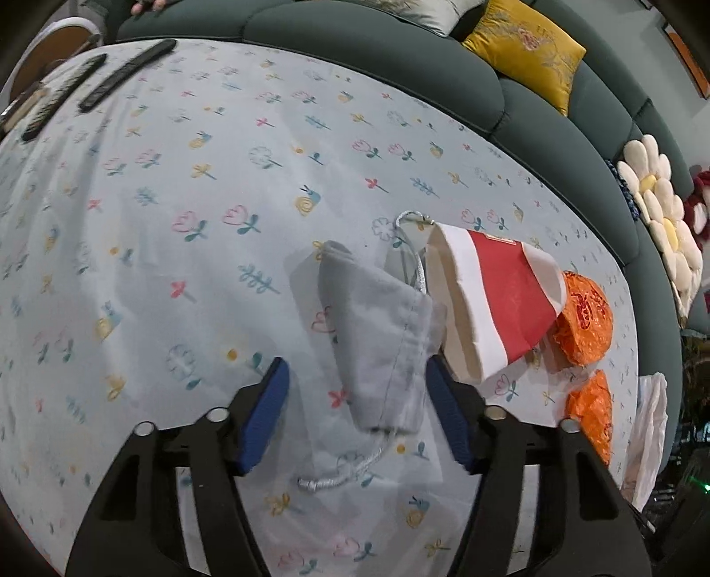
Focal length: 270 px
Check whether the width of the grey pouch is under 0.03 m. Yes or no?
No.
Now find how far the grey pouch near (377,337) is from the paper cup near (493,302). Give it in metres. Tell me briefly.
Just about 0.065 m.
